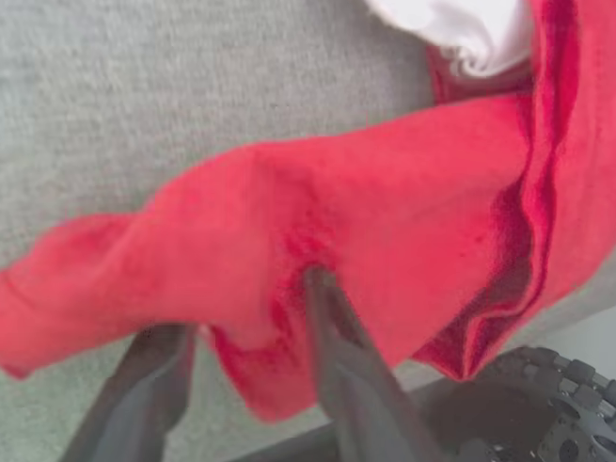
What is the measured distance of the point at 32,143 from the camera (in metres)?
0.104

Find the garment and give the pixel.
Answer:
(406, 188)

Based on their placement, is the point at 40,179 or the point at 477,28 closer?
the point at 40,179

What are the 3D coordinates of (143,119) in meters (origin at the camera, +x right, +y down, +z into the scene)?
(-0.042, -0.028, 0.114)

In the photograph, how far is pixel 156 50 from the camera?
0.376 feet

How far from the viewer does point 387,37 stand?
5.53 inches

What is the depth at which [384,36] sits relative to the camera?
0.459 ft

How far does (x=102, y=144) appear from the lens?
0.363 feet

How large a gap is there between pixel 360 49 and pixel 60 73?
0.082m

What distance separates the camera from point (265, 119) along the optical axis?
127 mm

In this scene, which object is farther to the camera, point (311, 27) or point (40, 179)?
point (311, 27)

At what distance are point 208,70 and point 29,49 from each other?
42mm

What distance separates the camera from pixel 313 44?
131 mm

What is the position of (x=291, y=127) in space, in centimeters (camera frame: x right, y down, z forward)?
(-0.5, -2.9, 13.0)

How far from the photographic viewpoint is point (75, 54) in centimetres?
10.7

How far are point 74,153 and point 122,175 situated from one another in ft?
0.040
